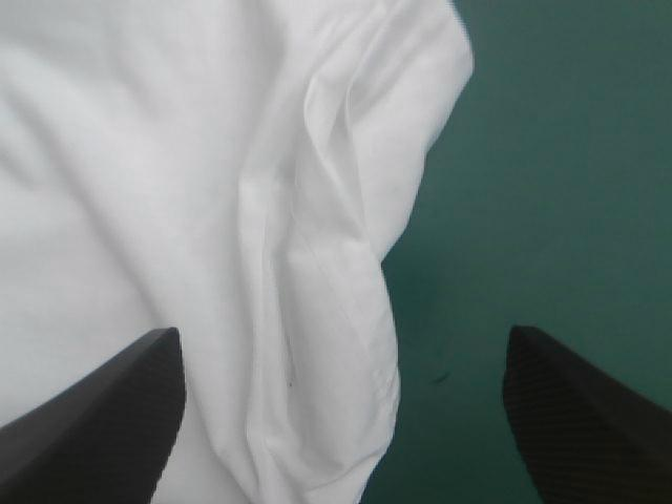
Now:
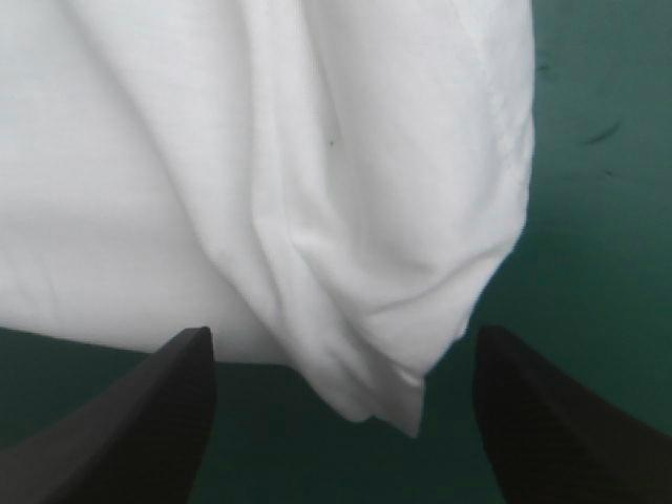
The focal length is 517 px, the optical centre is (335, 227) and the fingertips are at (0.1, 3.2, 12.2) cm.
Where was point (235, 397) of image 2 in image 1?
out of view
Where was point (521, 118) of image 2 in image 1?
[390, 377]
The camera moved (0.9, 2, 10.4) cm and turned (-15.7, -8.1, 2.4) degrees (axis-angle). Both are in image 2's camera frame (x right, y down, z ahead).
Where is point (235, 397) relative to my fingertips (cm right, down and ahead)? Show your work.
In image 1: out of view, so can't triangulate
Estimated depth ≈ 17.1 cm
Right of the camera = (x − centre x) × depth ÷ focal length = (235 − 335) × 17.1 ÷ 517 = -3.3 cm
Down from the camera = (y − centre y) × depth ÷ focal length = (397 − 227) × 17.1 ÷ 517 = 5.6 cm
Offset = (right, down, depth) − fingertips = (-3.3, 5.6, 17.1) − (0.1, 3.2, 12.2) = (-3.4, 2.4, 4.9) cm
Would the fingertips close on that exact spot? no
